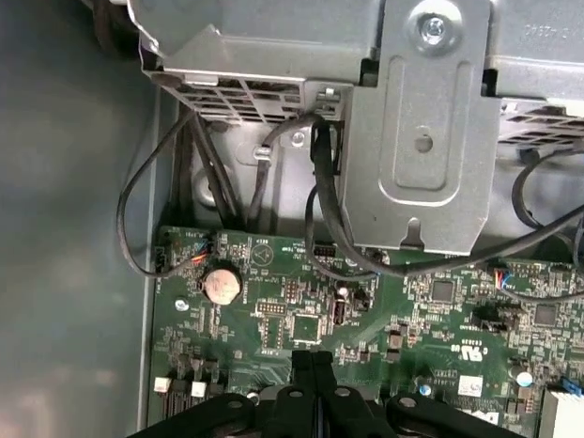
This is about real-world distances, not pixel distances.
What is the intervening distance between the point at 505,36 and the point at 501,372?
17.8 centimetres

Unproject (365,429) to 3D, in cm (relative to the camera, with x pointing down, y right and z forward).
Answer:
(5.1, 1.8, 9.0)

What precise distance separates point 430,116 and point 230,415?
4.29 inches

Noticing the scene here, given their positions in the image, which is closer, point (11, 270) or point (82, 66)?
point (11, 270)

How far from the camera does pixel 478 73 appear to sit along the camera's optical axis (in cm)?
12.0

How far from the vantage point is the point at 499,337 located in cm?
20.7

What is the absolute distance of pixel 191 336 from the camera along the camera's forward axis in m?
0.215

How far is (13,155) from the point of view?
10.6cm

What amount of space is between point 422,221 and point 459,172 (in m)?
0.020

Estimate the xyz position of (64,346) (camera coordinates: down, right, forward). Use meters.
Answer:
(0.048, -0.086, 0.138)

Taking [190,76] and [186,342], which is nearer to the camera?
[190,76]

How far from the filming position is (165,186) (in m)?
0.214

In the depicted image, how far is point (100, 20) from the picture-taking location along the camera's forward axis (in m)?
0.127

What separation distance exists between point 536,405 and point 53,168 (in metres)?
0.265

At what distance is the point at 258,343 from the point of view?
21.3cm

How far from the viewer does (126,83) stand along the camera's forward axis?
6.51 inches

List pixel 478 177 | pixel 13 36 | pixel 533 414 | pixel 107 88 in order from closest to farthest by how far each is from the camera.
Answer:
pixel 13 36 → pixel 478 177 → pixel 107 88 → pixel 533 414

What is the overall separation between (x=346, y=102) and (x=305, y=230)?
0.090 m

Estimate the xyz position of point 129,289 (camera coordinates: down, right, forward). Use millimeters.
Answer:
(35, -83, 187)

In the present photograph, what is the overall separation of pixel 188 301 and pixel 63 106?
0.124m

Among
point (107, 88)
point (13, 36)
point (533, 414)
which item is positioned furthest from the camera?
point (533, 414)

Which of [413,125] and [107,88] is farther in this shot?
[107,88]

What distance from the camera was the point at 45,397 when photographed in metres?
0.129
